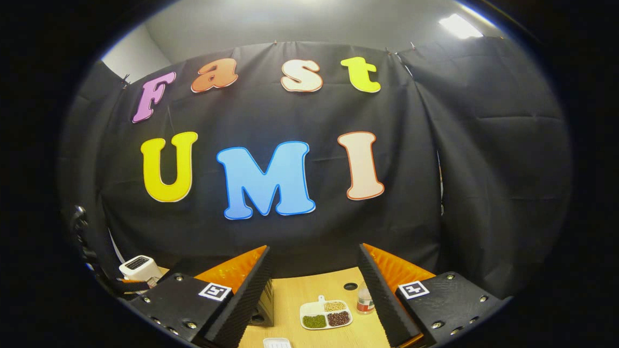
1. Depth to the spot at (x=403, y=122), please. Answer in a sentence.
Judging by eye, the spot at (x=403, y=122) is 69.8 cm from the camera.
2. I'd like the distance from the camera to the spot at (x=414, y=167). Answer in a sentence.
The spot at (x=414, y=167) appears at a camera distance of 68.7 cm.
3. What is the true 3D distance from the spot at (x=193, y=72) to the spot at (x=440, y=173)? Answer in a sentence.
Between the spot at (x=193, y=72) and the spot at (x=440, y=173), the distance is 131.6 cm.
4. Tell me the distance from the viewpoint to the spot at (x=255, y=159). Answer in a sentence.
The scene depth at the spot at (x=255, y=159) is 60.0 cm.
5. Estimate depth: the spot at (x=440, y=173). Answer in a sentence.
The spot at (x=440, y=173) is at a depth of 65.5 cm.
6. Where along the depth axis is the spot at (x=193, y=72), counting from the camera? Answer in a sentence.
The photo places the spot at (x=193, y=72) at a depth of 54.0 cm.
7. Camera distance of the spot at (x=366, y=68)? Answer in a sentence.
The spot at (x=366, y=68) appears at a camera distance of 71.5 cm.
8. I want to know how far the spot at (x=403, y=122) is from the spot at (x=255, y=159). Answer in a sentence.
The distance separating the spot at (x=403, y=122) and the spot at (x=255, y=159) is roughly 68.3 cm.
